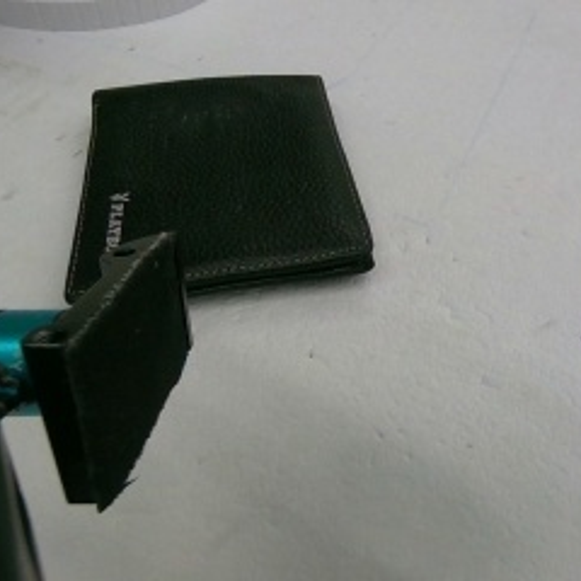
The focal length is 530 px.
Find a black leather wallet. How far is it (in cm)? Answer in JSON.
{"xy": [216, 165], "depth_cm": 19.4}
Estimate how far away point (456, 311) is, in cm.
17.4
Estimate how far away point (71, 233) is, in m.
0.190
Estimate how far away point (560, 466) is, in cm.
14.3
